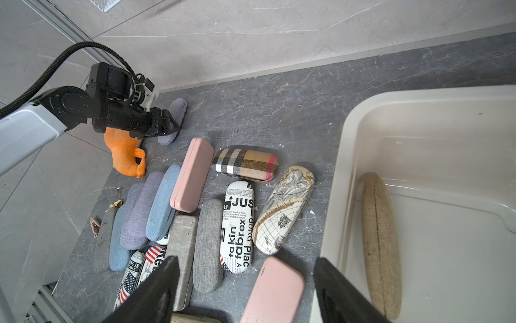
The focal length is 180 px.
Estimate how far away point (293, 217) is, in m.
0.30
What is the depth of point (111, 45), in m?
0.63
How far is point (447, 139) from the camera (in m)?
0.18
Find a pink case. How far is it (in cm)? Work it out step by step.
Location: (185, 197)
Endpoints: (181, 210), (205, 139)
Apparent span = √((205 - 181)² + (210 - 139)²) = 75 px
Actual span ≈ 15.9 cm
Depth = focal length × actual span / apparent span = 180 × 15.9 / 75 = 38.2 cm
